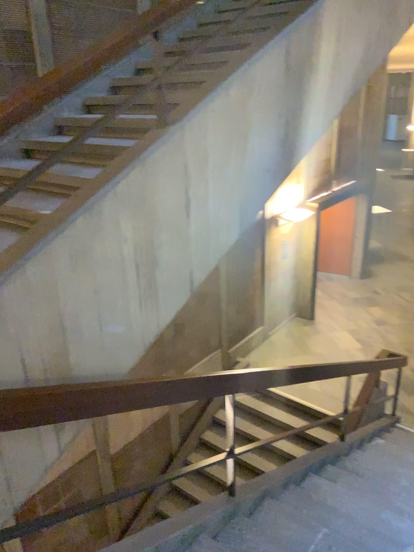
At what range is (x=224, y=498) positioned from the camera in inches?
104

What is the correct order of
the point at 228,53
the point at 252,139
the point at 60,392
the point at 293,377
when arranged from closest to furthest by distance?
the point at 60,392 < the point at 252,139 < the point at 293,377 < the point at 228,53

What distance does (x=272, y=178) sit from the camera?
8.97ft

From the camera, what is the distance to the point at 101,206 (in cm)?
173

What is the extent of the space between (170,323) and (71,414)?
0.80 m

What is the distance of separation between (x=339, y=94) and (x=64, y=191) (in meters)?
2.02

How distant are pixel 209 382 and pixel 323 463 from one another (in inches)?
76.7

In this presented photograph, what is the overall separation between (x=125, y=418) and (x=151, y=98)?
8.11ft

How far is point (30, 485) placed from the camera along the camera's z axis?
1.75 m

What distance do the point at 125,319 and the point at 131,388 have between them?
305 millimetres

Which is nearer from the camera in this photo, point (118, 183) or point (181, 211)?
point (118, 183)

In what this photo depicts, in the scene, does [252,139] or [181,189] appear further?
[252,139]

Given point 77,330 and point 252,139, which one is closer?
point 77,330

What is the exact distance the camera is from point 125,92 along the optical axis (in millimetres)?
3689

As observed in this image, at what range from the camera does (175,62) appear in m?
4.04

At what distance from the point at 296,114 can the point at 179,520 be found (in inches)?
93.0

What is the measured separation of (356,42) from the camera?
315 centimetres

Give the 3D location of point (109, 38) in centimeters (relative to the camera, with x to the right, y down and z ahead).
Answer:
(-33, -81, 156)

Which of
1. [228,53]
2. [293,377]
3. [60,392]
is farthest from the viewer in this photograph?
[228,53]

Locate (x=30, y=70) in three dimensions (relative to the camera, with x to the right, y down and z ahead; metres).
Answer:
(-1.46, -1.70, 3.77)

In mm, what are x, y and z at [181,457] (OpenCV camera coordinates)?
(-127, 898, 2282)

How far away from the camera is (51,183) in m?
2.80

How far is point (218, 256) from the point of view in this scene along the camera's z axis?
2444 millimetres
